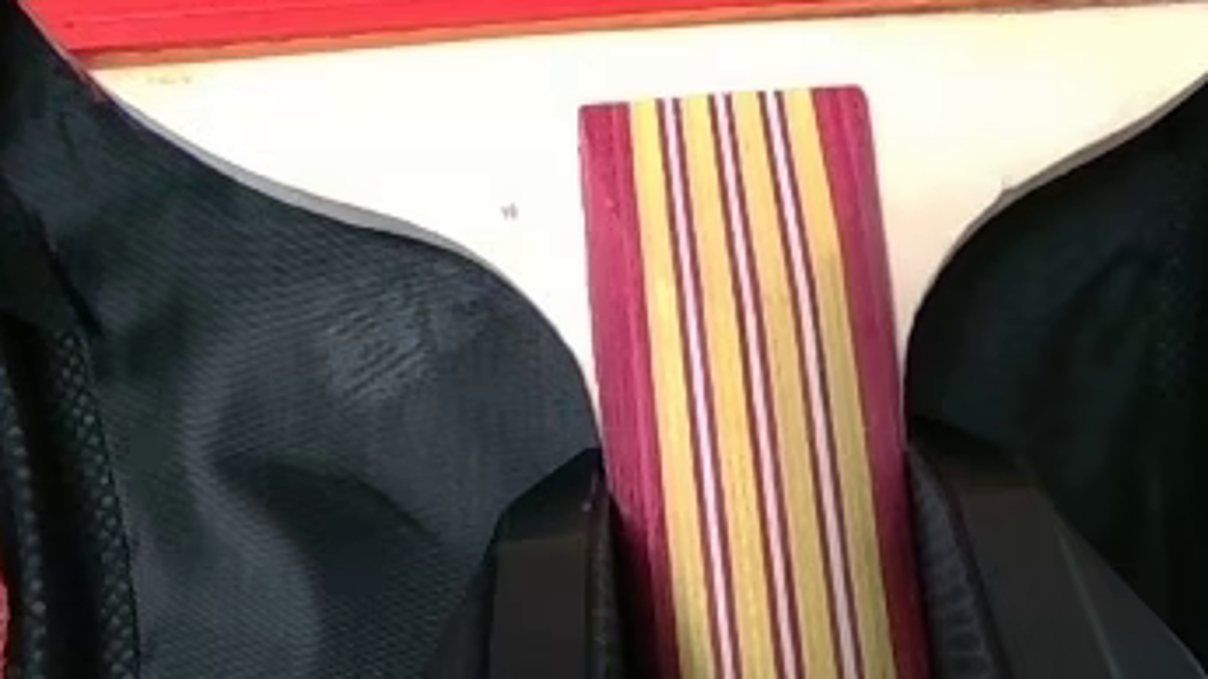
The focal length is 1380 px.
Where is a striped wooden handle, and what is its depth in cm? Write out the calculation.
Position in the image: (761, 435)
Endpoints: (632, 549), (903, 522)
Size in pixels = √((903 − 632)² + (549 − 522)²) = 272 px
Physical size ≈ 2.1 cm
Distance = focal length × physical size / size in pixels = 1380 × 2.1 / 272 = 10.7 cm
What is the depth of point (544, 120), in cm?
11.1
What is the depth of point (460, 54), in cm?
11.2
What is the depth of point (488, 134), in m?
0.111
